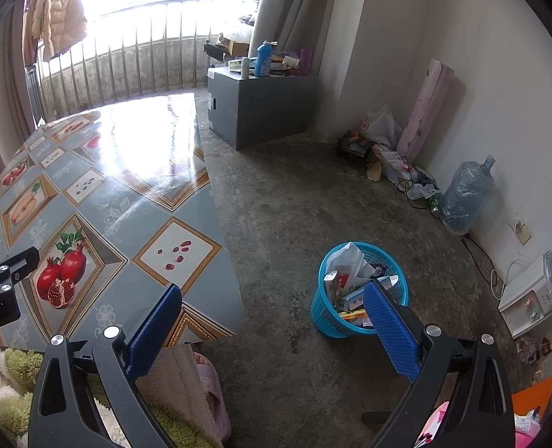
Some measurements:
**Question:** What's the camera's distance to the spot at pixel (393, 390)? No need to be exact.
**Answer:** Roughly 20 in.

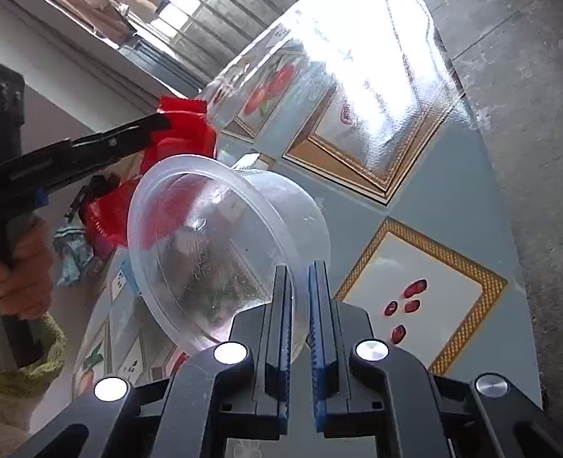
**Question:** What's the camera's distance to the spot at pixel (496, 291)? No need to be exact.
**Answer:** Roughly 4 in.

